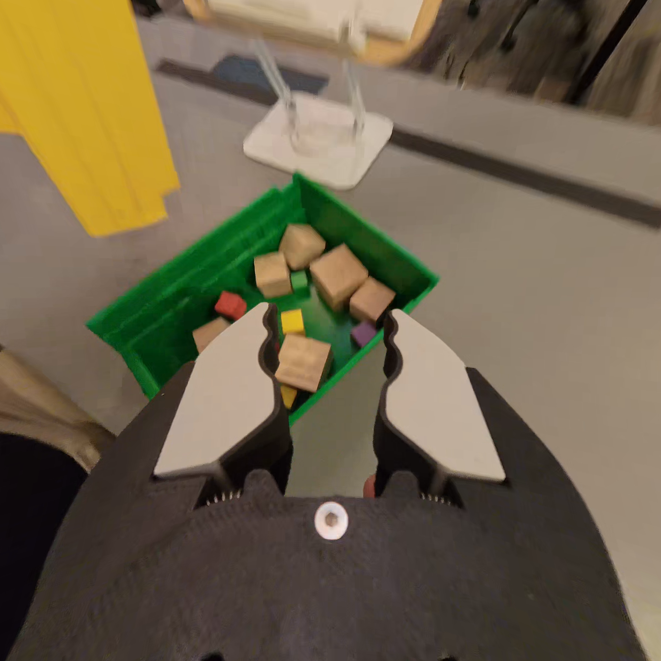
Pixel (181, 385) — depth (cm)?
8.2 centimetres.

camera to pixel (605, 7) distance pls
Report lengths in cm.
161.9 centimetres.

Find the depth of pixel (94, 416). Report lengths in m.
0.347 metres.

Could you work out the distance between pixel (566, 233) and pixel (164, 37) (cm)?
93.3 centimetres.

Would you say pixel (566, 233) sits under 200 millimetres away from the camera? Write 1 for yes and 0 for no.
0

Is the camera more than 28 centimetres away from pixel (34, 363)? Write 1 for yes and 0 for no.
1

